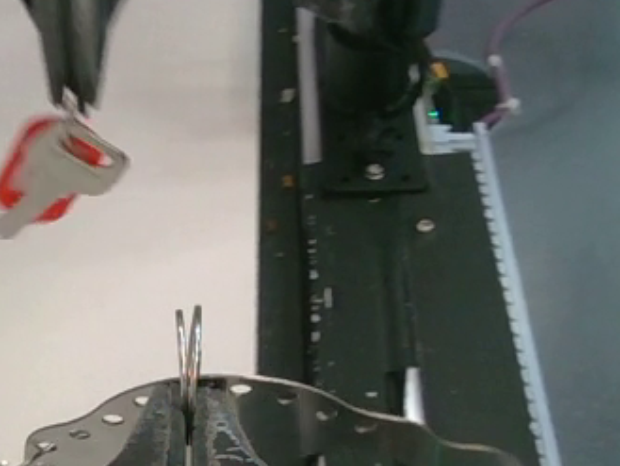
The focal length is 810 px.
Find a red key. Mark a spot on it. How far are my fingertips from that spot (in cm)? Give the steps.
Where the fingertips would meet: pixel (189, 403), depth: about 14.9 cm
Red key: pixel (44, 176), depth: about 20.4 cm
Forward = object depth - fingertip depth = 20.4 - 14.9 = 5.5 cm
Right of the fingertips: about -3.7 cm
Down from the fingertips: about -5.1 cm
Total distance = sqrt(forward^2 + right^2 + down^2) = sqrt(5.5^2 + (-3.7)^2 + (-5.1)^2) = 8.4 cm
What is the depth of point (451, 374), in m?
0.47
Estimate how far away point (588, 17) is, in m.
0.65
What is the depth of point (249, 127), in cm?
60.9
